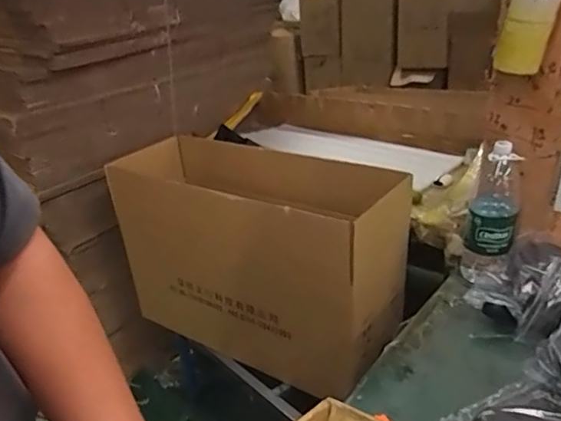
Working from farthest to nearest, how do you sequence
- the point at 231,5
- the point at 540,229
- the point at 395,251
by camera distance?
the point at 231,5, the point at 395,251, the point at 540,229

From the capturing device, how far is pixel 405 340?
107.8 cm

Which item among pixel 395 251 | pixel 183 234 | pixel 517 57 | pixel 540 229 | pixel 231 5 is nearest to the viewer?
pixel 517 57

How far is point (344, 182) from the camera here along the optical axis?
137.6 centimetres

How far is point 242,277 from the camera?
1.383 meters

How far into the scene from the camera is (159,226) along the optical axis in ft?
4.944

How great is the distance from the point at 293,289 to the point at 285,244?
0.385 feet

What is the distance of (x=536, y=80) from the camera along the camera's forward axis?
1109 millimetres

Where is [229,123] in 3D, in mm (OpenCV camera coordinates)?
(-196, -334, 2047)

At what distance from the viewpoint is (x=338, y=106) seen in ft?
6.539

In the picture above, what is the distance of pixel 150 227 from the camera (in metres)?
1.534

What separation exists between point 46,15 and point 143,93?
1.388 ft

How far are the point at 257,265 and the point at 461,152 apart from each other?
84.3cm

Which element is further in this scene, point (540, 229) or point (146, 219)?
point (146, 219)

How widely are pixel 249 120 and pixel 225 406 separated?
1186mm

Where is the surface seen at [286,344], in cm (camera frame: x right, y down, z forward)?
(1.6, 35.0, 135.7)

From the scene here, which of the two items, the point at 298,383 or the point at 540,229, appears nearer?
the point at 540,229

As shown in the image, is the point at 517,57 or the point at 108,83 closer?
the point at 517,57

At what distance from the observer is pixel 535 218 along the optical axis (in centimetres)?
119.6

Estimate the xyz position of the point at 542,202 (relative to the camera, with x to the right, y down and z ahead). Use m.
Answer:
(0.565, -0.016, 1.185)

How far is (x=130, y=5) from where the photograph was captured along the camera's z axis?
155.5 centimetres

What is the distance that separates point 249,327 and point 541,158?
0.810 meters

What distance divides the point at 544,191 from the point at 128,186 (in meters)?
1.057
